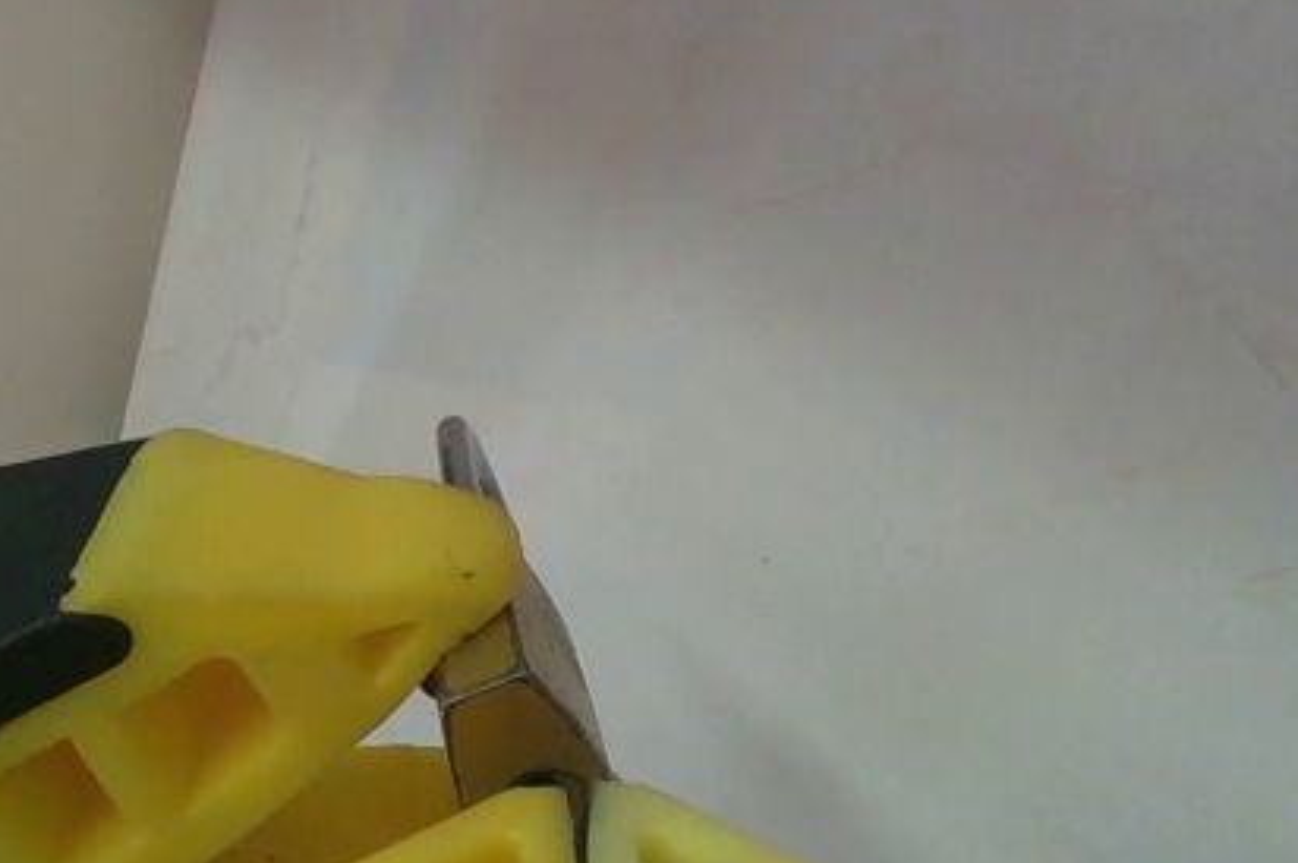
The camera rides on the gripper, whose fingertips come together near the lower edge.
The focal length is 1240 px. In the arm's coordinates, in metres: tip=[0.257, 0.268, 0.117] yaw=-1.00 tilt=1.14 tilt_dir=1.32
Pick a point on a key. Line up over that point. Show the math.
Key: at (515, 688)
Where the gripper would land: (1291, 819)
Gap right in the image ≈ -0.009 m
Gap up in the image ≈ 0.013 m
Image right, in the arm's axes = (cos(yaw), sin(yaw)) = (cos(-1.00), sin(-1.00)) = (0.540, -0.841)
Image up, in the arm's axes = (-sin(yaw), cos(yaw)) = (0.841, 0.540)
Move = gap right × image right + gap up × image up = -0.009 × (0.540, -0.841) + 0.013 × (0.841, 0.540) = (0.006, 0.015) m
New position = tip + move = (0.257, 0.268) + (0.006, 0.015) = (0.263, 0.283) m
Length of the move = √(0.006² + 0.015²) = 0.016 m
Lined up already (within 0.02 m)? 0.016 < 0.02, so yes
